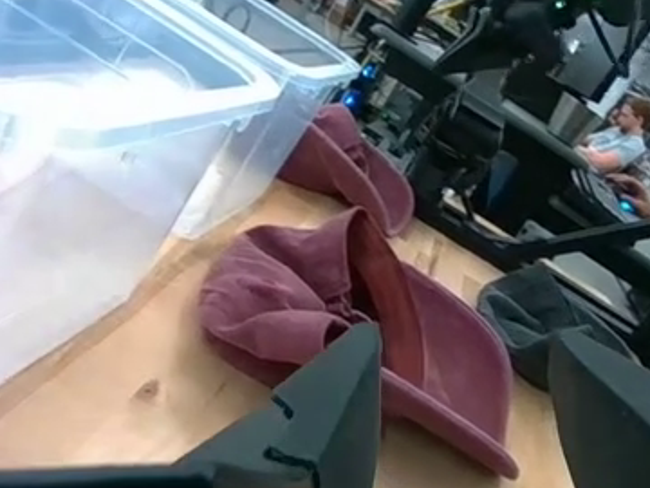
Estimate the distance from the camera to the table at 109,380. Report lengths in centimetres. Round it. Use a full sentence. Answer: The depth of the table at 109,380 is 30 cm.
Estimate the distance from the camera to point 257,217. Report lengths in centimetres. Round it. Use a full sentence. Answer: The depth of point 257,217 is 51 cm.
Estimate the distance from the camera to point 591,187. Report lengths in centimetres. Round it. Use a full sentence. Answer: The depth of point 591,187 is 99 cm.
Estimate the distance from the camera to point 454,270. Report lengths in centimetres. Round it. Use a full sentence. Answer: The depth of point 454,270 is 64 cm.
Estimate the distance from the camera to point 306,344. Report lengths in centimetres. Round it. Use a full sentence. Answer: The depth of point 306,344 is 30 cm.
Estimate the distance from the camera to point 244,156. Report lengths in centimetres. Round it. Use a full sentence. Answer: The depth of point 244,156 is 40 cm.
